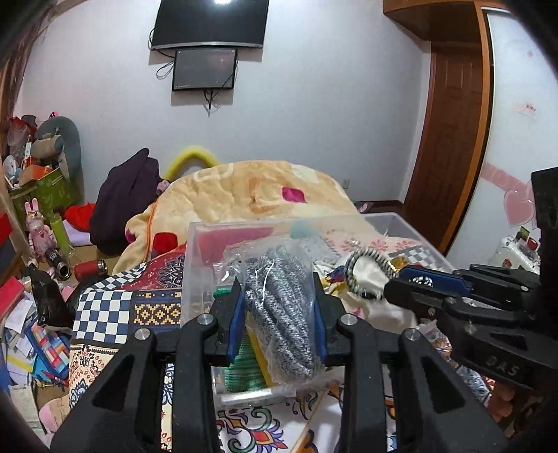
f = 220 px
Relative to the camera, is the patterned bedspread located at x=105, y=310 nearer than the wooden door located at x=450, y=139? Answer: yes
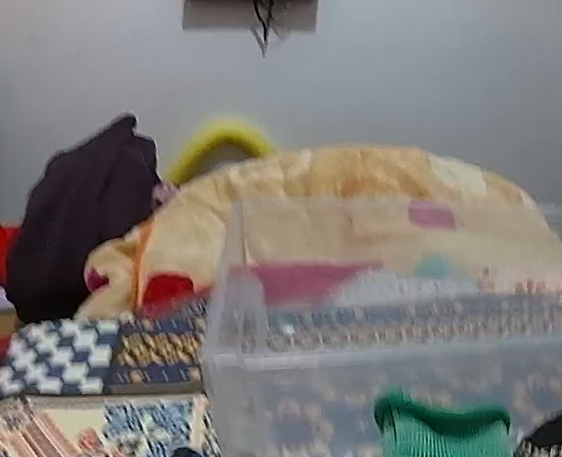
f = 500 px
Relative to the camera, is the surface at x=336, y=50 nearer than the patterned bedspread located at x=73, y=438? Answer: no
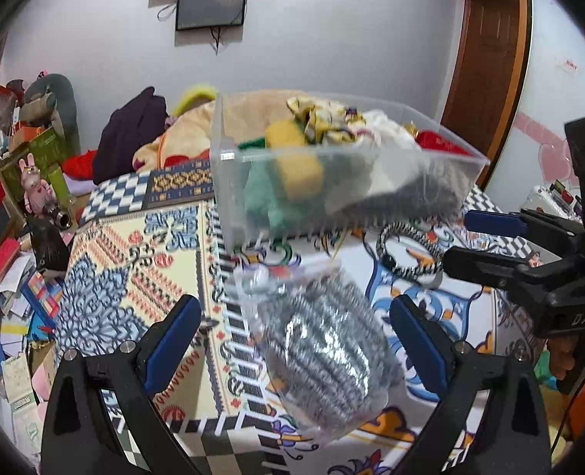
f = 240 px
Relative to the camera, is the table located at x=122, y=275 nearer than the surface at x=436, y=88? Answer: yes
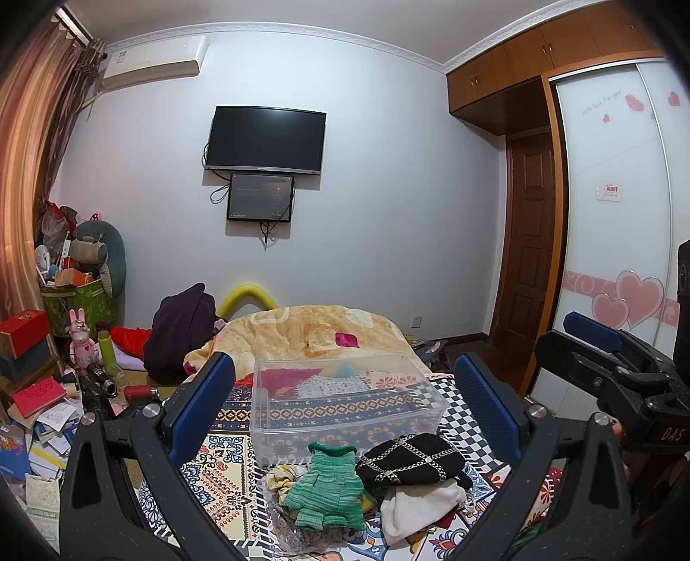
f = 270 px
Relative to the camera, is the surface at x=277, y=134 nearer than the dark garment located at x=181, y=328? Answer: no
